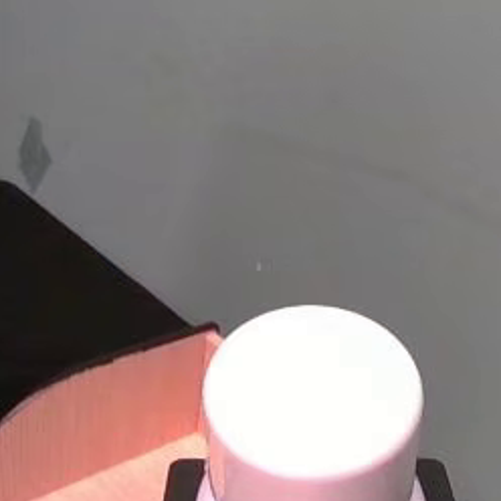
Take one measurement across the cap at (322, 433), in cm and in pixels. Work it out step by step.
Physical size ≈ 3.1 cm
Endpoints: (209, 433), (417, 433)
Size in pixels = 417 - 209 = 208 px
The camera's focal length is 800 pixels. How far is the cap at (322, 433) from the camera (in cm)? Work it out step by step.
Depth = focal length × physical size / size in pixels = 800 × 3.1 / 208 = 11.9 cm
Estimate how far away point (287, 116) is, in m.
0.488
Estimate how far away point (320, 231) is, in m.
0.489
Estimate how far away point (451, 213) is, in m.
0.411
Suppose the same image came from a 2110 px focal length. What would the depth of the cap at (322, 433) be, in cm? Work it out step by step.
Depth = focal length × physical size / size in pixels = 2110 × 3.1 / 208 = 31.4 cm
